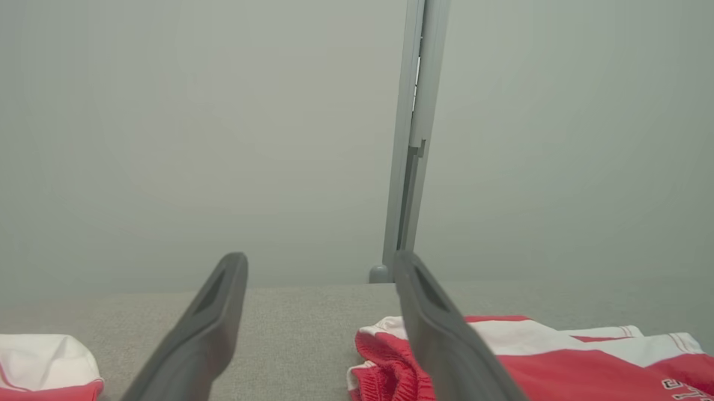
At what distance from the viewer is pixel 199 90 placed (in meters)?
0.611

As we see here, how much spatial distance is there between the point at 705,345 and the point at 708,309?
0.368 ft

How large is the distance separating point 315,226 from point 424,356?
2.132 feet

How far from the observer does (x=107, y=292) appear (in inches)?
26.25

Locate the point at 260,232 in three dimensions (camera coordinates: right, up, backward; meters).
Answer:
(-0.187, -0.062, -0.701)

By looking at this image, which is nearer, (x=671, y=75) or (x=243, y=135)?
(x=243, y=135)

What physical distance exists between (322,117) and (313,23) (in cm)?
14.9

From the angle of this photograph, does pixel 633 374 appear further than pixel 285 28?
No

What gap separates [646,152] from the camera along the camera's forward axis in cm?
82.6

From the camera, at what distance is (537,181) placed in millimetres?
800

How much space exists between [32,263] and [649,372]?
89.8 cm

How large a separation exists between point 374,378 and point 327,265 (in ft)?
1.700

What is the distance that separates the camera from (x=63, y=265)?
2.087 feet

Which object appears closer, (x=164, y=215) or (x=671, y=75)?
(x=164, y=215)

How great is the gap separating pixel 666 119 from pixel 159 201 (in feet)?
3.365

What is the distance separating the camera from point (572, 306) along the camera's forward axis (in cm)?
42.1

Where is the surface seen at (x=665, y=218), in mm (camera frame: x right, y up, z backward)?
(721, -44, -894)

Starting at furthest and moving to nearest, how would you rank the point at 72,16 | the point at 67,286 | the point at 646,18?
the point at 646,18 > the point at 67,286 > the point at 72,16

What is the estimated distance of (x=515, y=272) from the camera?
2.822 feet

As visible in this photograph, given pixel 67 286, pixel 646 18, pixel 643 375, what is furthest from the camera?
pixel 646 18

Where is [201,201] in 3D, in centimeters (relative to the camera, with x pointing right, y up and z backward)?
(-28.5, -0.2, -66.1)

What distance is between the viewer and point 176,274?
69.0 cm

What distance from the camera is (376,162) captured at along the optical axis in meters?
0.711
